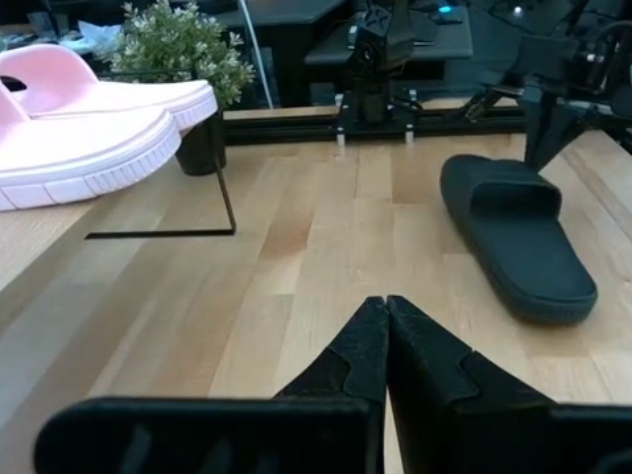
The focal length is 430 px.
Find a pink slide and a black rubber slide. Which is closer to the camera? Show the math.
Pink slide: at (66, 91), depth ≈ 37.4 cm
Black rubber slide: at (503, 200), depth ≈ 42.6 cm
Depths: 37.4 < 42.6
Closer: pink slide
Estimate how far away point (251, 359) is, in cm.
34.0
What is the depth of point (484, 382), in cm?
6.3
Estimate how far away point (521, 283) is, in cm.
34.9
